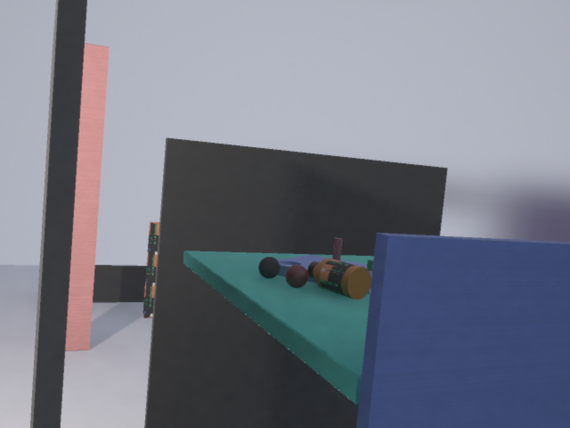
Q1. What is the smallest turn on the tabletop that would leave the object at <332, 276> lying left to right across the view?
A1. 53 deg

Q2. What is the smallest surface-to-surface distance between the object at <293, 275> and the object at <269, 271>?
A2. 0.039 meters

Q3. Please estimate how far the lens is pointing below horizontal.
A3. 4 deg

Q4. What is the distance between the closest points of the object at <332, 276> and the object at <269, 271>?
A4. 0.054 meters

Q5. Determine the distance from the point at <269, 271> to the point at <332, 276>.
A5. 0.133 meters

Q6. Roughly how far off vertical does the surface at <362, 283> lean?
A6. 0 deg

